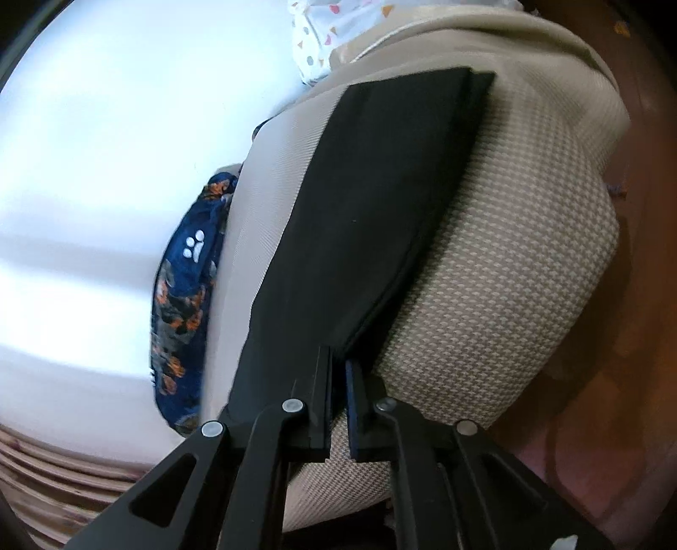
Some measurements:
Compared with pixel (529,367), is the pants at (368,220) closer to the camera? No
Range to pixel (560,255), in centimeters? 6.1 cm
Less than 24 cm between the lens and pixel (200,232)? No
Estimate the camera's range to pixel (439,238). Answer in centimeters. 10.2 cm
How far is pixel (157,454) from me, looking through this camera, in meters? 0.912 m
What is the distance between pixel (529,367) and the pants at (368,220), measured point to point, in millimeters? 95 mm
